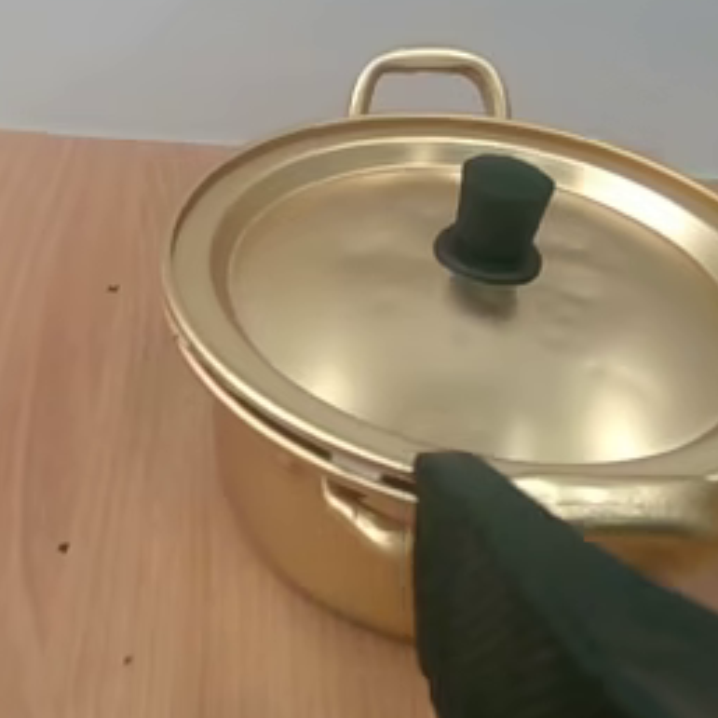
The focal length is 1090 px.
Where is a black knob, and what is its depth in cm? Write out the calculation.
Pixel: (501, 202)
Edges: (479, 281), (519, 161)
Apparent span = √((519 − 479)² + (281 − 161)²) = 126 px
Physical span ≈ 3.3 cm
Depth = focal length × physical span / apparent span = 1090 × 3.3 / 126 = 28.5 cm
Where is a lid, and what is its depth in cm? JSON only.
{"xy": [490, 286], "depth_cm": 27.5}
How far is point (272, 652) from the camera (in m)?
0.272
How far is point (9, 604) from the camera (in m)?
0.279
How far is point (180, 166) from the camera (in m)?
0.488
